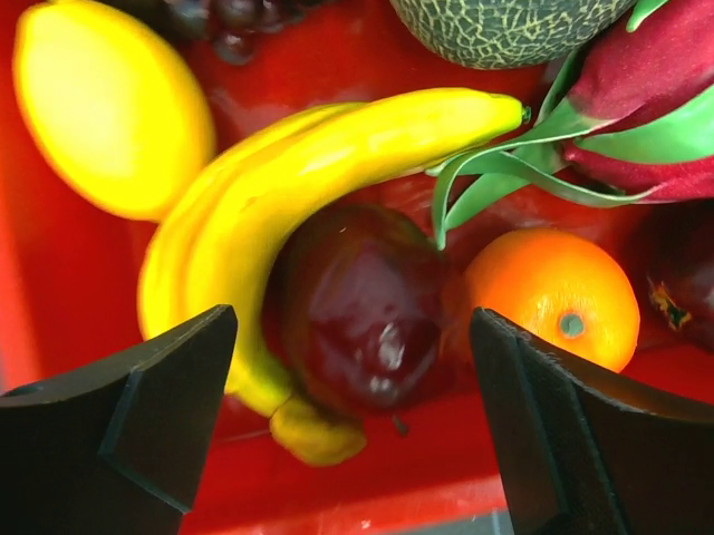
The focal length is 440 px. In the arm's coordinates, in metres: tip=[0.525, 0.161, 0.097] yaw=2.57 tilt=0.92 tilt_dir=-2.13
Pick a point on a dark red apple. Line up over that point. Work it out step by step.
Dark red apple: pixel (357, 305)
Spot straight below the gripper: (350, 319)
Gap right in the image: about 0.002 m
Gap up in the image: about 0.005 m
Image right, in the arm's axes = (cos(yaw), sin(yaw)) = (cos(2.57), sin(2.57)) = (-0.841, 0.541)
Image up, in the arm's axes = (-sin(yaw), cos(yaw)) = (-0.541, -0.841)
Move = gap right * image right + gap up * image up = 0.002 * (-0.841, 0.541) + 0.005 * (-0.541, -0.841) = (-0.004, -0.003) m
New position = tip + move = (0.525, 0.161) + (-0.004, -0.003) = (0.521, 0.158) m
Distance to move = sqrt((-0.004)^2 + (-0.003)^2) = 0.005 m
Lined up already (within 0.02 m)? 0.005 < 0.02, so yes
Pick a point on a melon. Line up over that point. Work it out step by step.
Melon: pixel (502, 22)
Spot straight below the gripper: (350, 319)
Gap right in the image: about 0.047 m
Gap up in the image: about 0.093 m
Image right, in the arm's axes = (cos(yaw), sin(yaw)) = (cos(2.57), sin(2.57)) = (-0.841, 0.541)
Image up, in the arm's axes = (-sin(yaw), cos(yaw)) = (-0.541, -0.841)
Move = gap right * image right + gap up * image up = 0.047 * (-0.841, 0.541) + 0.093 * (-0.541, -0.841) = (-0.090, -0.053) m
New position = tip + move = (0.525, 0.161) + (-0.090, -0.053) = (0.435, 0.108) m
Distance to move = sqrt((-0.090)^2 + (-0.053)^2) = 0.104 m
Lined up already (within 0.02 m)? 0.104 >= 0.02, so no
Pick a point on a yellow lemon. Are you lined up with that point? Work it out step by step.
Yellow lemon: pixel (107, 106)
Spot straight below the gripper: (350, 319)
Gap right in the image: about -0.088 m
Gap up in the image: about 0.076 m
Image right, in the arm's axes = (cos(yaw), sin(yaw)) = (cos(2.57), sin(2.57)) = (-0.841, 0.541)
Image up, in the arm's axes = (-sin(yaw), cos(yaw)) = (-0.541, -0.841)
Move = gap right * image right + gap up * image up = -0.088 * (-0.841, 0.541) + 0.076 * (-0.541, -0.841) = (0.033, -0.112) m
New position = tip + move = (0.525, 0.161) + (0.033, -0.112) = (0.558, 0.049) m
Distance to move = sqrt(0.033^2 + (-0.112)^2) = 0.117 m
Lined up (within 0.02 m)? 0.117 >= 0.02, so no
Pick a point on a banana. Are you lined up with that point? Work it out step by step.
Banana: pixel (300, 168)
Spot straight below the gripper: (350, 319)
Gap right in the image: about -0.018 m
Gap up in the image: about 0.052 m
Image right, in the arm's axes = (cos(yaw), sin(yaw)) = (cos(2.57), sin(2.57)) = (-0.841, 0.541)
Image up, in the arm's axes = (-sin(yaw), cos(yaw)) = (-0.541, -0.841)
Move = gap right * image right + gap up * image up = -0.018 * (-0.841, 0.541) + 0.052 * (-0.541, -0.841) = (-0.013, -0.053) m
New position = tip + move = (0.525, 0.161) + (-0.013, -0.053) = (0.512, 0.108) m
Distance to move = sqrt((-0.013)^2 + (-0.053)^2) = 0.055 m
Lined up (within 0.02 m)? 0.055 >= 0.02, so no
